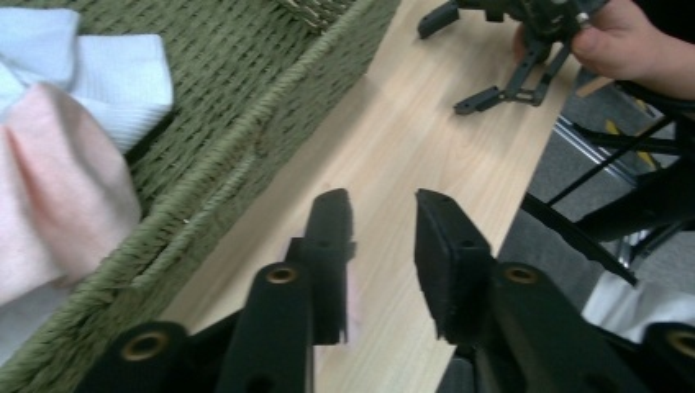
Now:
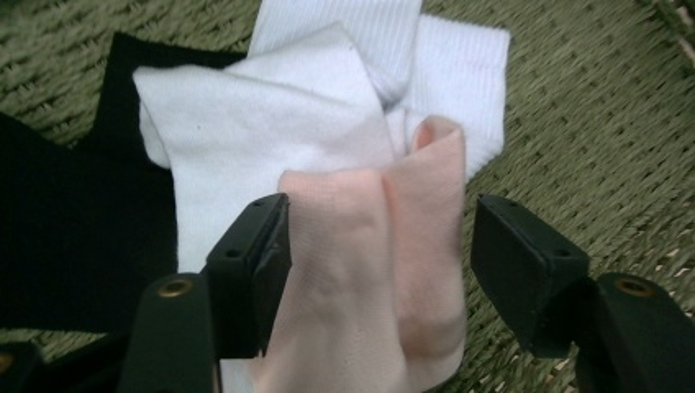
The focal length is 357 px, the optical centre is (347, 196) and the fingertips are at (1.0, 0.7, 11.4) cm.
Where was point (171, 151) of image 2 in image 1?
out of view
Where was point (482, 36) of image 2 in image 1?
[137, 41]
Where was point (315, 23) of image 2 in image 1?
out of view
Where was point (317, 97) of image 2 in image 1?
out of view
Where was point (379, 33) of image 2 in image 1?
[42, 54]
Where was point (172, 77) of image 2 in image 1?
out of view
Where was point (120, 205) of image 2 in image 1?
out of view
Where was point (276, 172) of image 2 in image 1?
out of view
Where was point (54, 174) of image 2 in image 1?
out of view
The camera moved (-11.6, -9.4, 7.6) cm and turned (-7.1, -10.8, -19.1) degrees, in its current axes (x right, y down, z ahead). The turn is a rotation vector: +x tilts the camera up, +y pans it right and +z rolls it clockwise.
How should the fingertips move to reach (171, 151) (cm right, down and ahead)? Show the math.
In image 1: out of view, so can't triangulate
Estimated depth ≈ 12.4 cm
Right of the camera = (x - centre x) * depth / focal length = (171 - 347) * 12.4 / 357 = -6.1 cm
Down from the camera = (y - centre y) * depth / focal length = (151 - 196) * 12.4 / 357 = -1.6 cm
From the fingertips = (right, down, depth) - fingertips = (-6.1, -1.6, 12.4) - (1.0, 0.7, 11.4) = (-7.1, -2.3, 1.0) cm
Between the fingers? no
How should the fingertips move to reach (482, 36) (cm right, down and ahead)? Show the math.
In image 1: (137, 41)
Lens distortion: small
Without the rotation = (137, 41) rotated by (7.1, 10.8, 19.1) degrees = (274, -51)
Shift in x = 274 - 482 = -208 px
Pixels from centre = 274 - 347 = -73 px
Depth = (focal length * move right - pixels from centre * move ahead) / shift = (357 * (-11.6) - (-73) * 7.6) / (-208) = (-4141.2 - (-554.8)) / (-208) = -3586.4 / (-208) = 17.2 cm
Right of the camera = (x - centre x) * depth / focal length = (482 - 347) * 17.2 / 357 = 6.5 cm
Down from the camera = (y - centre y) * depth / focal length = (36 - 196) * 17.2 / 357 = -7.7 cm
From the fingertips = (right, down, depth) - fingertips = (6.5, -7.7, 17.2) - (1.0, 0.7, 11.4) = (5.5, -8.4, 5.8) cm
Between the fingers? no
